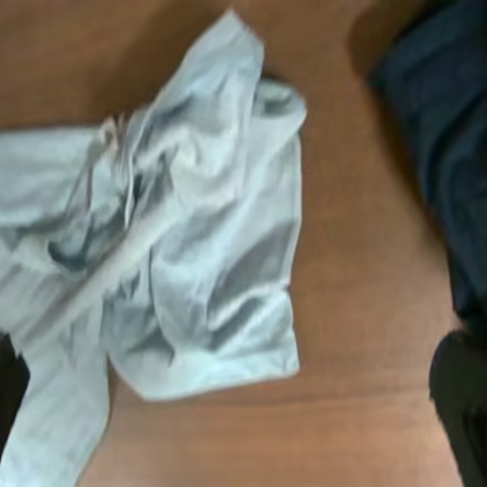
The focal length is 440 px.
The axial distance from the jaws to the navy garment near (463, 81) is 156 mm.
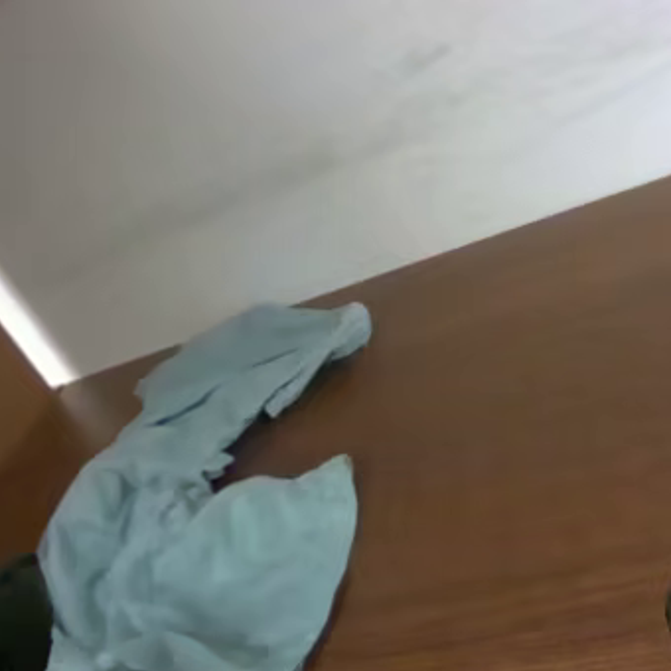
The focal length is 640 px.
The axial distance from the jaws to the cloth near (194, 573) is 195 mm.
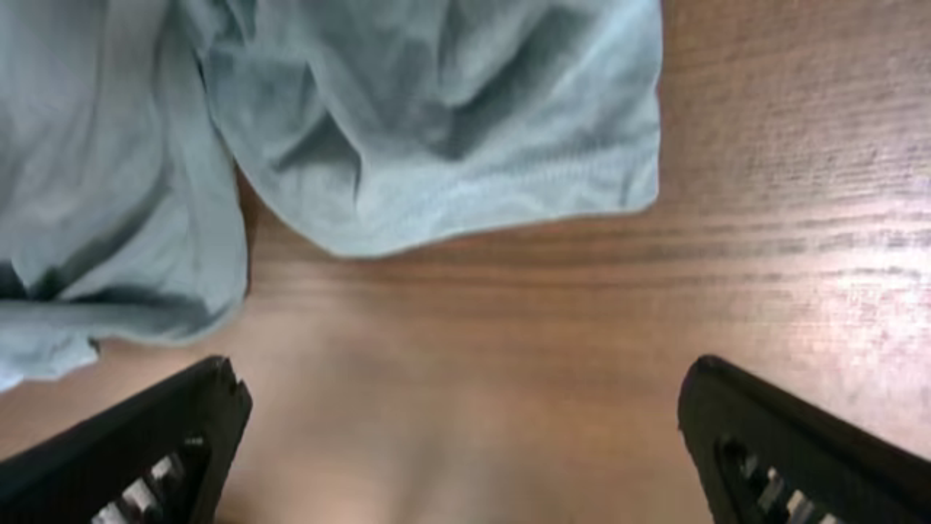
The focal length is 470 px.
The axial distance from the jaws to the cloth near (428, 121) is 62 mm.
